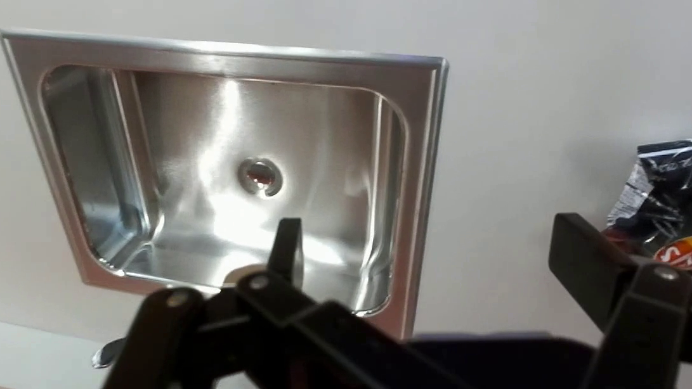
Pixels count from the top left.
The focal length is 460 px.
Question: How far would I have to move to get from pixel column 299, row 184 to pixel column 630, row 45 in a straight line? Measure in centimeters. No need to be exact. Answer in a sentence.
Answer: The distance separating pixel column 299, row 184 and pixel column 630, row 45 is roughly 41 cm.

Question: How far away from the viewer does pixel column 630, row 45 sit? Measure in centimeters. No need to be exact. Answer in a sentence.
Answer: The distance between the lens and pixel column 630, row 45 is 37 cm.

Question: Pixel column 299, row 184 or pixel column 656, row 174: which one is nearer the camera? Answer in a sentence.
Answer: Between pixel column 299, row 184 and pixel column 656, row 174, the one more in the foreground is pixel column 656, row 174.

